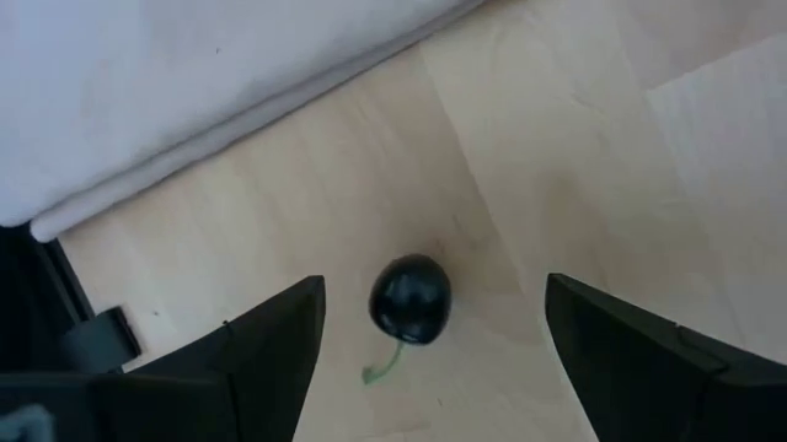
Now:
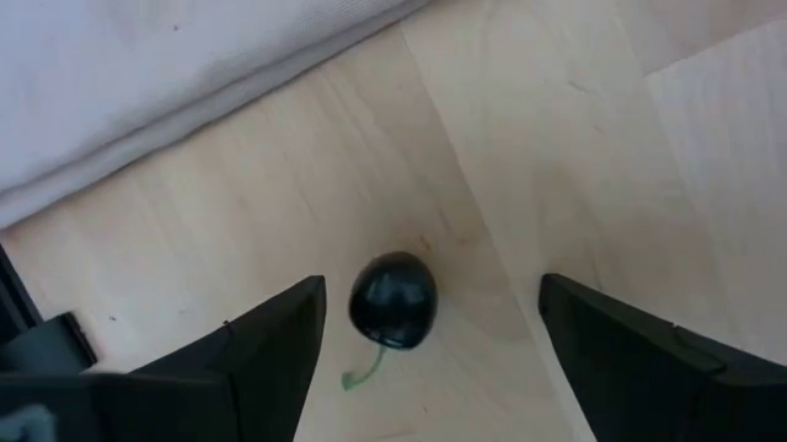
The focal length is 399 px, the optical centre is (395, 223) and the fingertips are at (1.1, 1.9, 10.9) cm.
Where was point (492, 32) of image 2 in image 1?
[502, 52]
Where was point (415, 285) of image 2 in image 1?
[431, 285]
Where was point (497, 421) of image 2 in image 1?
[507, 414]
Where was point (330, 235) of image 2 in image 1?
[353, 238]
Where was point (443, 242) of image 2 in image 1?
[456, 245]
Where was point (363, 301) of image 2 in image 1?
[382, 300]
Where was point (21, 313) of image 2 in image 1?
[76, 308]
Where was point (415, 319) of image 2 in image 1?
[429, 316]
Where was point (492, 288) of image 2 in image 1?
[502, 288]
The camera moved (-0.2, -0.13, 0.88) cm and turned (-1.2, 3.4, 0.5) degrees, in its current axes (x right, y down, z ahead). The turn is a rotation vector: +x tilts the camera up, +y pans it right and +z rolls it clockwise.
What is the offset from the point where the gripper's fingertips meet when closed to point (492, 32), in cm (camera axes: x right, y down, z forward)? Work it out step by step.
Match in image 1: (502, 52)
Lens distortion: small
Corrected for the turn = (502, 52) rotated by (1.2, -3.4, -0.5) degrees = (476, 44)
Parallax in x = 476 - 492 = -16 px
Pixels from centre = 476 - 395 = 81 px
Depth = (focal length * move right - pixels from centre * move ahead) / parallax = (399 * (-0.2) - 81 * 0.88) / (-16) = (-79.8 - 71.28) / (-16) = -151.08 / (-16) = 9.4 cm
Right of the camera = (x - centre x) * depth / focal length = (492 - 395) * 9.4 / 399 = 2.3 cm
Down from the camera = (y - centre y) * depth / focal length = (32 - 223) * 9.4 / 399 = -4.5 cm
Offset = (right, down, depth) - fingertips = (2.3, -4.5, 9.4) - (1.1, 1.9, 10.9) = (1.2, -6.4, -1.5) cm
Between the fingers? no
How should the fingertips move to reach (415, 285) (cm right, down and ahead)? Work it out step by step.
Match in image 1: (431, 285)
Lens distortion: small
Corrected for the turn = (431, 285) rotated by (1.2, -3.4, -0.5) degrees = (408, 276)
Parallax in y = 276 - 285 = -9 px, too small to triangulate
Estimated depth ~ 9.8 cm
Right of the camera = (x - centre x) * depth / focal length = (415 - 395) * 9.8 / 399 = 0.5 cm
Down from the camera = (y - centre y) * depth / focal length = (285 - 223) * 9.8 / 399 = 1.5 cm
Offset = (right, down, depth) - fingertips = (0.5, 1.5, 9.8) - (1.1, 1.9, 10.9) = (-0.6, -0.4, -1.1) cm
Between the fingers? yes
